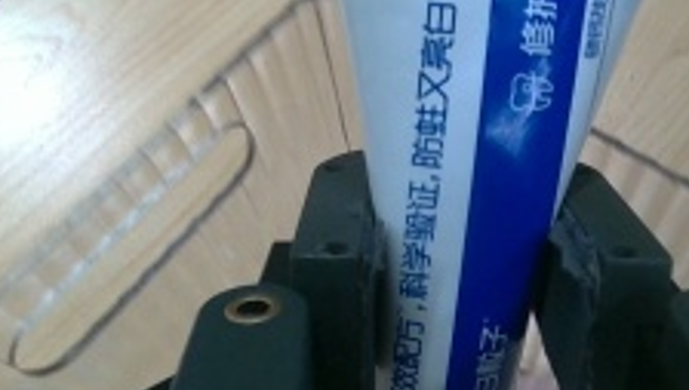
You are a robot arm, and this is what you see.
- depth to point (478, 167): 0.081 m
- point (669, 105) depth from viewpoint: 0.238 m
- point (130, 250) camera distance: 0.236 m
